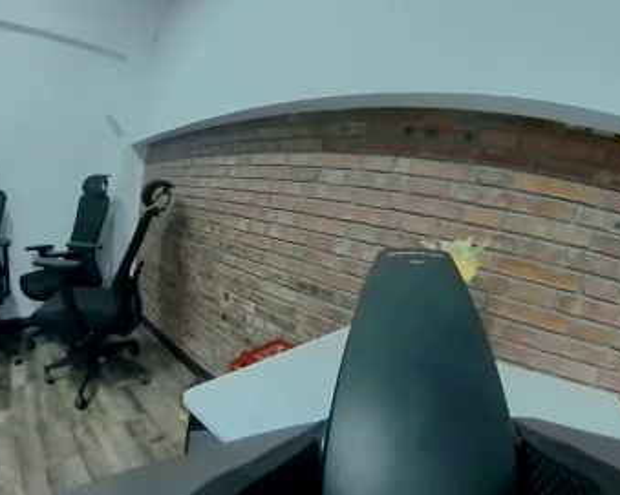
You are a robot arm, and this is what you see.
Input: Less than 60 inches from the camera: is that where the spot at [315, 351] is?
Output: Yes
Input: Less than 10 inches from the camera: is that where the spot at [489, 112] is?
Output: No
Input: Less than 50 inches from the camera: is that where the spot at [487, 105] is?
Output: Yes
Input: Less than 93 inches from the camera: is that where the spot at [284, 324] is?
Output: Yes
